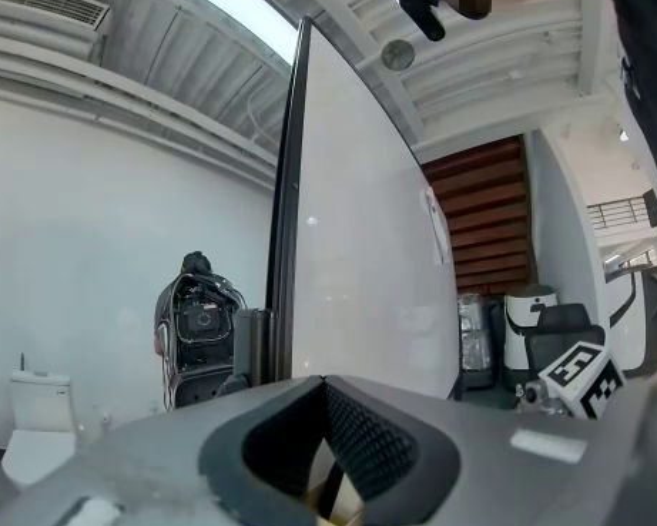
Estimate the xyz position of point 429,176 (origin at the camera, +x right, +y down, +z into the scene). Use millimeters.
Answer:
(1132, -961, 2195)

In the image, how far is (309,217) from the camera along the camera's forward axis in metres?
0.20

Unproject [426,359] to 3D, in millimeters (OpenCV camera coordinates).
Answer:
(245, 239, 486)

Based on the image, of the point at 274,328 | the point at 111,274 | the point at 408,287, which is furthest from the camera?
the point at 111,274

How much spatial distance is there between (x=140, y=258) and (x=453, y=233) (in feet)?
11.06

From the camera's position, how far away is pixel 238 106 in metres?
1.54

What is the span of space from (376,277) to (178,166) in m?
2.09

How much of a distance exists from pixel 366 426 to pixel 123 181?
2077 mm

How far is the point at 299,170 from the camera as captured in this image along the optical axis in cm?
19.8

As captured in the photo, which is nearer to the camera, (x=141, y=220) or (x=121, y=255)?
(x=121, y=255)

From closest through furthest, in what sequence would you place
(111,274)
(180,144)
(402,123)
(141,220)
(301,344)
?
(301,344), (111,274), (141,220), (180,144), (402,123)

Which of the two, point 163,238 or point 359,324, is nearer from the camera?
point 359,324

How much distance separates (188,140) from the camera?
4.877 ft

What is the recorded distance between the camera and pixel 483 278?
2848 mm

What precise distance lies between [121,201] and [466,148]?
296.9 cm

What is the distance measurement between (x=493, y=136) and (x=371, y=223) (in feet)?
7.00

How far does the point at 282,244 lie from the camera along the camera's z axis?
0.17m

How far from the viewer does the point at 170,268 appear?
1.43m

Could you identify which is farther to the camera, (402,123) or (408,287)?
(402,123)

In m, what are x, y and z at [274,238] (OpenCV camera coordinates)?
(-0.043, -0.019, 0.167)

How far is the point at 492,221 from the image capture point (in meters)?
2.26

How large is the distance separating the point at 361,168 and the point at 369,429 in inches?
12.95

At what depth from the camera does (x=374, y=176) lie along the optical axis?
14.17 inches
